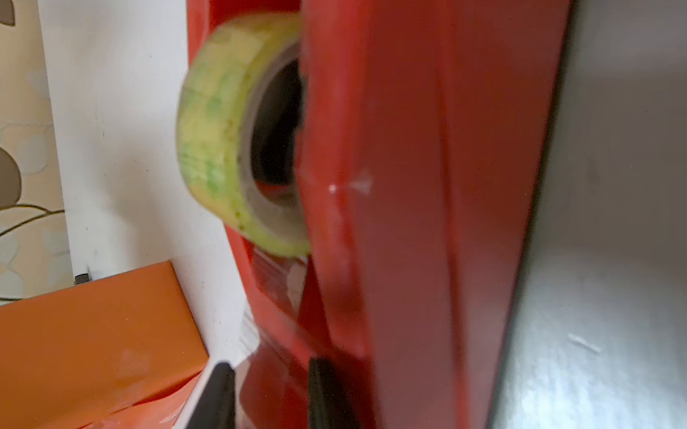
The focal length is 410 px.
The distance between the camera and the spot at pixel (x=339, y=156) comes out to 6 cm.
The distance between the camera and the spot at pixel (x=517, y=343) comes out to 12 cm.
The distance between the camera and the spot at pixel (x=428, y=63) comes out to 7 cm.
